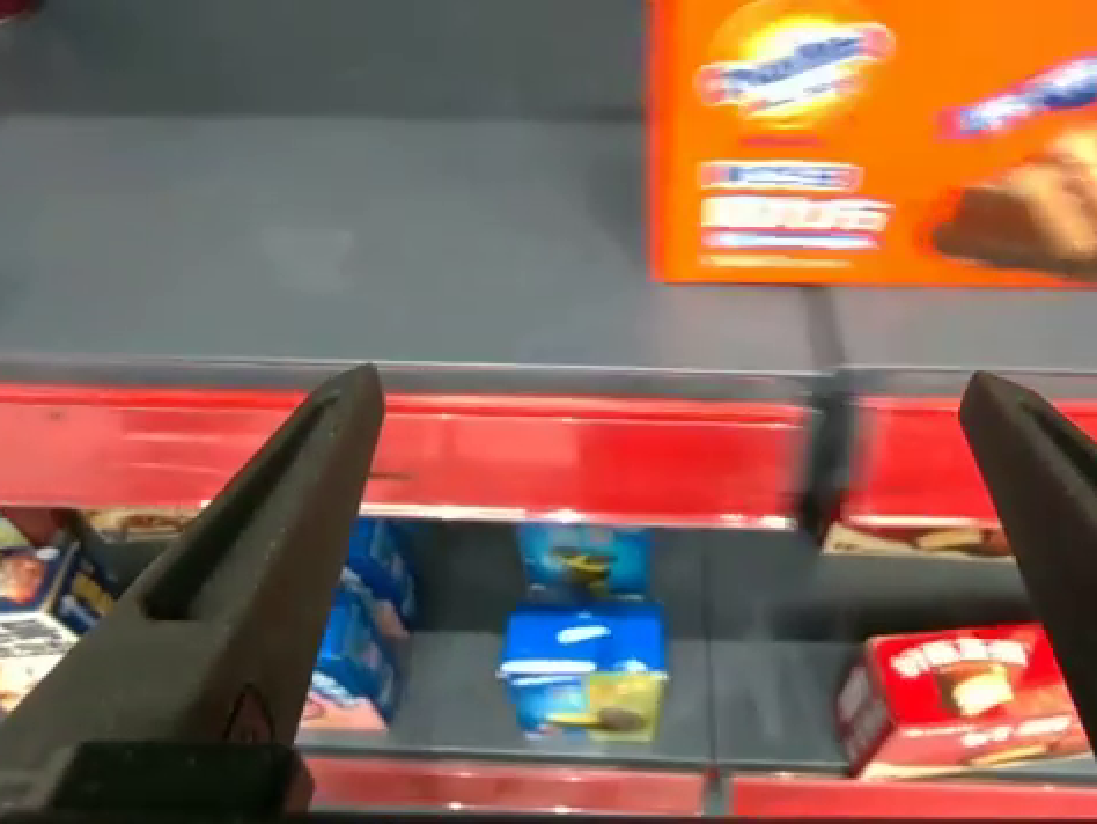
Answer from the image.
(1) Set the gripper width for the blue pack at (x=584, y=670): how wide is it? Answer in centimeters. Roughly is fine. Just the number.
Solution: 10
